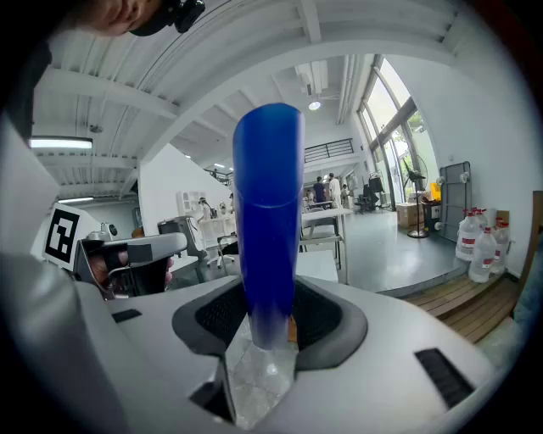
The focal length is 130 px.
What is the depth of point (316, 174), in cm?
594.7
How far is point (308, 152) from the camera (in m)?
5.736
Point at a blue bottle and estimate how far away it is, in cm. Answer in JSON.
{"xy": [268, 136], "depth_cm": 4.8}
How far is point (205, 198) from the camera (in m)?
4.428
